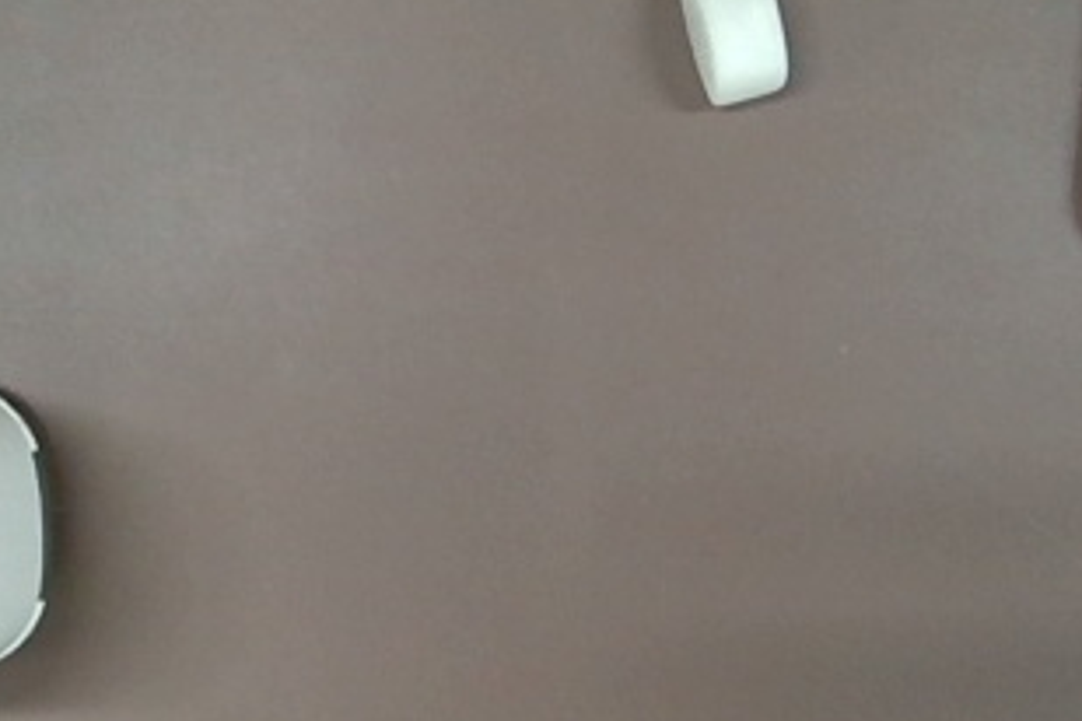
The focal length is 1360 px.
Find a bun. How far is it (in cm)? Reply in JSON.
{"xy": [740, 33], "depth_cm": 57.0}
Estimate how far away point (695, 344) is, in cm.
62.4
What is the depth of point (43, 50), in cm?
62.1
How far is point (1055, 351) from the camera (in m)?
0.621
